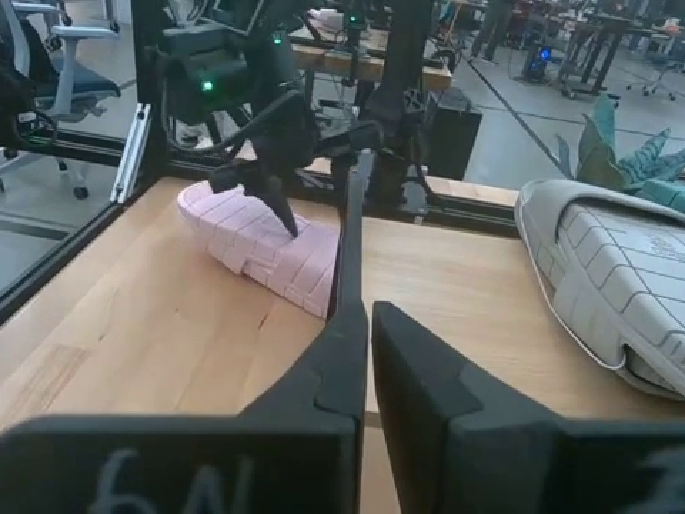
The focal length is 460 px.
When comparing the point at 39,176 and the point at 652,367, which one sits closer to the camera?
the point at 652,367

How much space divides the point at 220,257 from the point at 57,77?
2.11 metres

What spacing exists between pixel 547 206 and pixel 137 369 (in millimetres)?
359

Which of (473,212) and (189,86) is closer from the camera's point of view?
(189,86)

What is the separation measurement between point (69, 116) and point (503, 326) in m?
2.34

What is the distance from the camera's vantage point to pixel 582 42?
4725 millimetres

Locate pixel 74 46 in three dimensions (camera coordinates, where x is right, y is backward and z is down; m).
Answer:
(-1.160, -1.937, -0.913)

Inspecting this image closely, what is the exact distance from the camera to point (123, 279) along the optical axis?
49.0 centimetres

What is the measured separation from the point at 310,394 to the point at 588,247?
0.26 meters

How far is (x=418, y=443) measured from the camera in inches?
2.68

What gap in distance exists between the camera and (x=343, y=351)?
3.01 inches

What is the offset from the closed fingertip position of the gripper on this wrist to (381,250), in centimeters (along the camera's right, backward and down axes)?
(2.2, -23.3, -2.3)

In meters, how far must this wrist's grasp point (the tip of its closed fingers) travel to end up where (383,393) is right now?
0.02

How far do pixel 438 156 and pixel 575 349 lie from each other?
246.2 centimetres

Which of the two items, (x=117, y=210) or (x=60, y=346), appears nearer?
(x=60, y=346)

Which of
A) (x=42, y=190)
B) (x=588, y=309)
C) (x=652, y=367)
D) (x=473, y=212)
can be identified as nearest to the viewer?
(x=652, y=367)

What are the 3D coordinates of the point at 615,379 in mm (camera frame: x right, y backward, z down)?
(154, -263, 69)

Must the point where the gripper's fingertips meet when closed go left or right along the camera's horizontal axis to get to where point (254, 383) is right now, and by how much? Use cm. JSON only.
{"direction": "left", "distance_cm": 8.4}

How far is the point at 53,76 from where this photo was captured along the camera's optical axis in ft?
6.78

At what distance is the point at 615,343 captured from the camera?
236mm

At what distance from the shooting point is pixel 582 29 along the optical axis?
183.78 inches

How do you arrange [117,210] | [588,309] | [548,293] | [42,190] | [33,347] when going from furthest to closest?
[42,190] > [117,210] > [33,347] > [548,293] > [588,309]

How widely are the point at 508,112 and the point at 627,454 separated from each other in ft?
15.73

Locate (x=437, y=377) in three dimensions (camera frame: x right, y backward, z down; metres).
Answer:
(0.014, -0.068, 0.018)

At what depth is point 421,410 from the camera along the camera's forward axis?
0.215ft

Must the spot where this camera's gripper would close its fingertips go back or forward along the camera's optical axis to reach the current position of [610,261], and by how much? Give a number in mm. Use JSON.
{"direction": "forward", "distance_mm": 145}

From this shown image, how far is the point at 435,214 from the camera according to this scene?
70.4 centimetres
